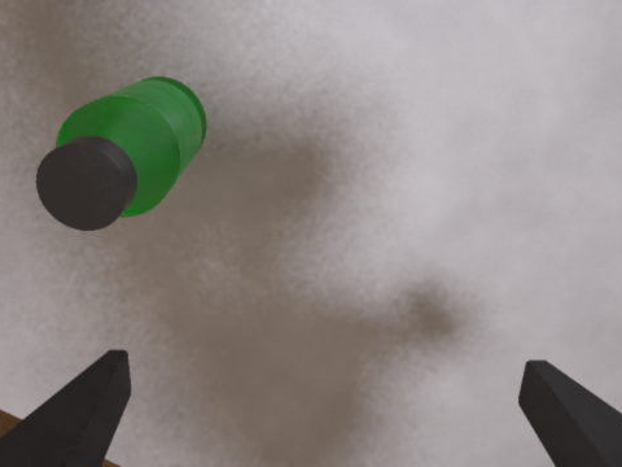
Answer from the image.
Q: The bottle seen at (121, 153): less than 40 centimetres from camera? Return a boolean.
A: True
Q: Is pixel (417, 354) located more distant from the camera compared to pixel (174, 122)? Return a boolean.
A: True
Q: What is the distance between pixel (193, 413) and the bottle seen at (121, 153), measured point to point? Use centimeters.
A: 22.7
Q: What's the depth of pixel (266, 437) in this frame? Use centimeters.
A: 35.7
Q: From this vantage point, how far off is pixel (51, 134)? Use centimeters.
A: 27.4
